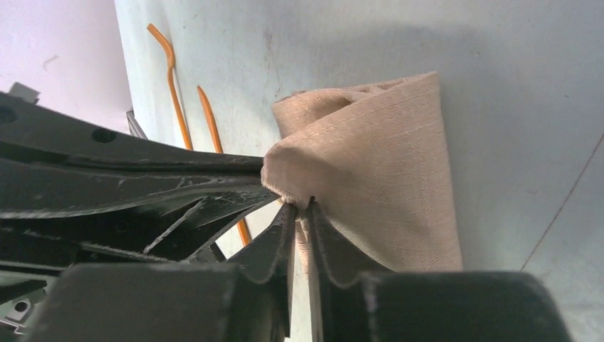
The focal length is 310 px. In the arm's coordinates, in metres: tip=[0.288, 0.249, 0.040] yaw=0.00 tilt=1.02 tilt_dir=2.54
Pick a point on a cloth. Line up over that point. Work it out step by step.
Cloth: pixel (359, 157)
Spot straight below the gripper: (347, 189)
Error right in the image: about 0.029 m
Error up in the image: about 0.031 m
Image right, in the arm's axes = (cos(yaw), sin(yaw)) = (cos(0.00), sin(0.00)) = (1.000, 0.000)
Image up, in the arm's axes = (-sin(yaw), cos(yaw)) = (0.000, 1.000)
Move = error right * image right + error up * image up = 0.029 * (1.000, 0.000) + 0.031 * (0.000, 1.000) = (0.029, 0.031) m
Goal = tip + move = (0.288, 0.249) + (0.029, 0.031) = (0.317, 0.280) m
Distance to move = sqrt(0.029^2 + 0.031^2) = 0.042 m
Lined up before the move (within 0.02 m)? 0.042 >= 0.02, so no
